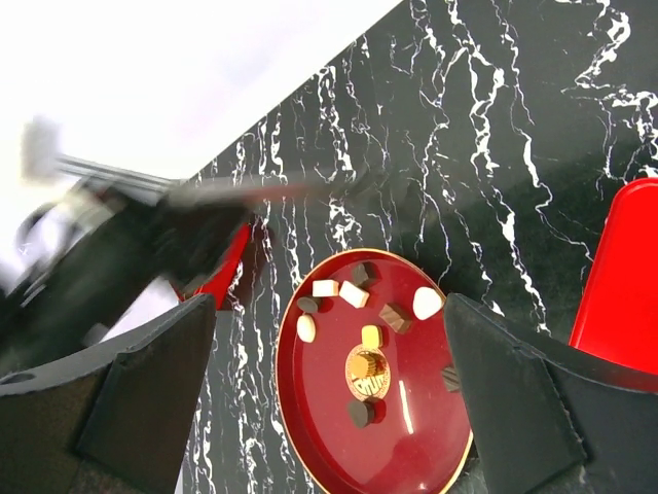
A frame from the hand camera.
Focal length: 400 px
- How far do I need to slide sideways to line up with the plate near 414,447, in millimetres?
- right 91 mm
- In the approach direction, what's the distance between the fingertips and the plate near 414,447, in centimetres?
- 3.7 cm
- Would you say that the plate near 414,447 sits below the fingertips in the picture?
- yes
